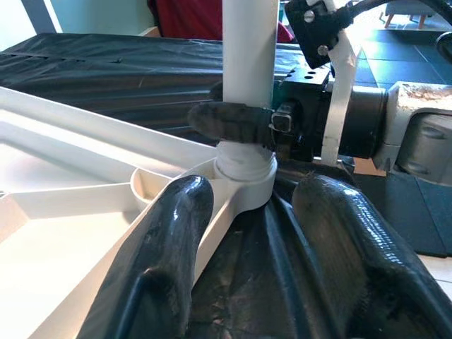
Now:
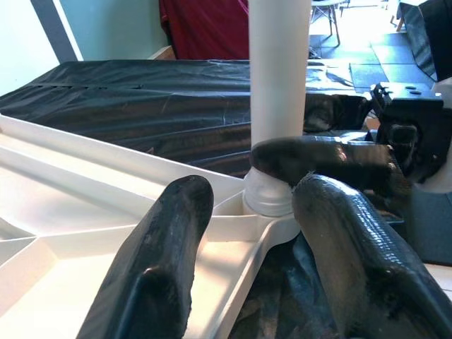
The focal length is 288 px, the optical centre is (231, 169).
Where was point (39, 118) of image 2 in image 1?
[11, 86]
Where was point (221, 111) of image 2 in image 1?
[199, 87]
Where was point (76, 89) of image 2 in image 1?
[52, 60]
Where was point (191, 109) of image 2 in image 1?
[168, 85]
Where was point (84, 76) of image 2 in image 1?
[62, 48]
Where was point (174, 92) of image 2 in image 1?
[153, 67]
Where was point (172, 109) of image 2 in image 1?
[150, 84]
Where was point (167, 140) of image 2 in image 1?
[142, 112]
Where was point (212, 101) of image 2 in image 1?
[190, 77]
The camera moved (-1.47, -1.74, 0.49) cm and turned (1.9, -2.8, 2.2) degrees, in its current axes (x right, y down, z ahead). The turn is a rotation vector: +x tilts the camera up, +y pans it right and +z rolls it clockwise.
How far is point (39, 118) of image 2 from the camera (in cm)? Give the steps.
Match in image 1: (11, 86)
Lens distortion: too large to triangulate
Depth by eye ≈ 38.9 cm
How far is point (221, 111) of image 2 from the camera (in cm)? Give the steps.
Match in image 1: (199, 87)
Lens distortion: small
Corrected for the turn = (199, 87) rotated by (-1.9, 2.8, -2.2) degrees = (211, 99)
Shift in y = 99 - 111 = -12 px
Pixels from centre = 99 - 169 = -70 px
Depth = (focal length * move down - pixels from centre * move ahead) / shift = (288 * (-1.74) - (-70) * 0.49) / (-12) = (-501.12 - (-34.3)) / (-12) = -466.82 / (-12) = 38.9 cm
